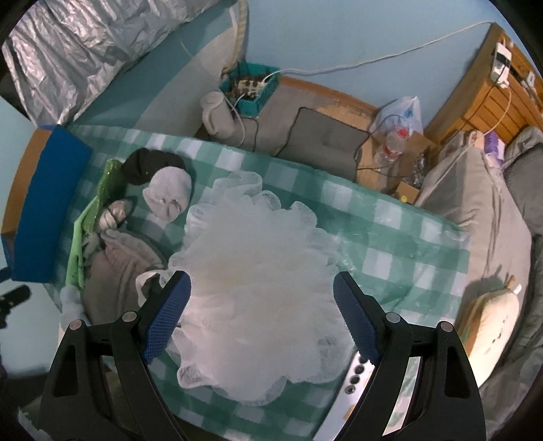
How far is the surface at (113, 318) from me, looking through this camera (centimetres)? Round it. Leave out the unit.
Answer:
20
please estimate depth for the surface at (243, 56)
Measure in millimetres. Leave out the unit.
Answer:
971
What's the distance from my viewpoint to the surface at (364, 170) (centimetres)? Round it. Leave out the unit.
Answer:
95
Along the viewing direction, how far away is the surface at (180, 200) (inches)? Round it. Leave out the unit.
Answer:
9
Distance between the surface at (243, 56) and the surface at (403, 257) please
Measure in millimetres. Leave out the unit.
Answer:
1300
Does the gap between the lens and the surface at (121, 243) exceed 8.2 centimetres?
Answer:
Yes
